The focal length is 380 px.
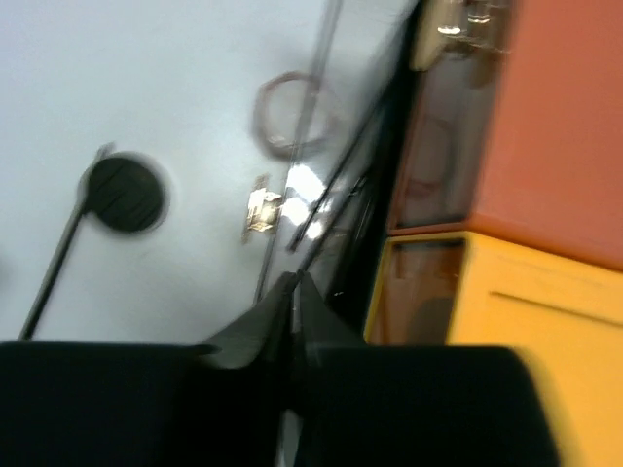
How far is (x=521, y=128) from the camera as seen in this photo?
117 millimetres

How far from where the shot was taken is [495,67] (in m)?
0.12

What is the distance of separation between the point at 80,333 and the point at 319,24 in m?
0.34

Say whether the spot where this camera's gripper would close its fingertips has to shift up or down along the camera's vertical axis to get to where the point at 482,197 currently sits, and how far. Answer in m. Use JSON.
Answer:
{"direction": "up", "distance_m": 0.029}

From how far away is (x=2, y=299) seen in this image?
0.30 meters

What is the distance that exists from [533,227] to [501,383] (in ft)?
0.30

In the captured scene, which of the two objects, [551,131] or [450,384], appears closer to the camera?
[450,384]

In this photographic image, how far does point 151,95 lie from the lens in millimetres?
320

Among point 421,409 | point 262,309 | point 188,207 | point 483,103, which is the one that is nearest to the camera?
point 421,409

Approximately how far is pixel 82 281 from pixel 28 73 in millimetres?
175

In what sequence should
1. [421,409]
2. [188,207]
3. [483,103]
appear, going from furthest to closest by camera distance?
[188,207] > [483,103] > [421,409]

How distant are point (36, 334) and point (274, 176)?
0.23 m

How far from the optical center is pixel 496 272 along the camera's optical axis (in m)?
0.11

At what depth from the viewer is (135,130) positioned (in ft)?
1.04

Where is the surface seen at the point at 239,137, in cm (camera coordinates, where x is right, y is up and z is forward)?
(-6.2, 8.8, 33.0)

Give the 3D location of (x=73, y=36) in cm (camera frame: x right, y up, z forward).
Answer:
(-19.7, 16.8, 31.2)

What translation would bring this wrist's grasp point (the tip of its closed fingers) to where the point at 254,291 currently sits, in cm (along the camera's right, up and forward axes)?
(-4.3, -2.8, 17.8)

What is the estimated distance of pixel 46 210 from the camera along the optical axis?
1.005ft

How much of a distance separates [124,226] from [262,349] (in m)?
0.27

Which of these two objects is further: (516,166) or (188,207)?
(188,207)

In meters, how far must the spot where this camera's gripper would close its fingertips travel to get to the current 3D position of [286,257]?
0.18

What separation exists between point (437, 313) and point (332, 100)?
10.52 inches

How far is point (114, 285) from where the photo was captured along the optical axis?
0.31 metres

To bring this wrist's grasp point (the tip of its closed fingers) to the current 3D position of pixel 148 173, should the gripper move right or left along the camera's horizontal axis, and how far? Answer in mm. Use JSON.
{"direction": "left", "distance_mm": 120}

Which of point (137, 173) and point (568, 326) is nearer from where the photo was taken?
point (568, 326)

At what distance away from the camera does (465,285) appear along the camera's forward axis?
0.350 feet

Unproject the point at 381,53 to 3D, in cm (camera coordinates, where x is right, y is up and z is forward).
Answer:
(6.4, 17.1, 34.8)
